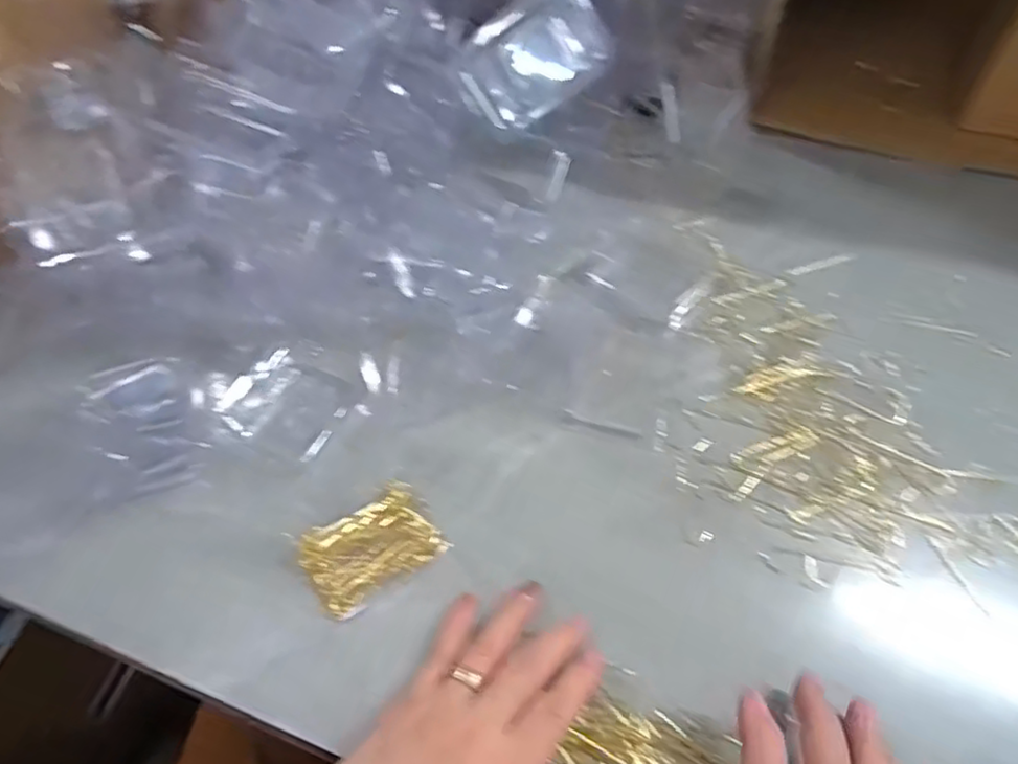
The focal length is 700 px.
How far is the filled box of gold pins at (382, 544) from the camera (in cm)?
38.2
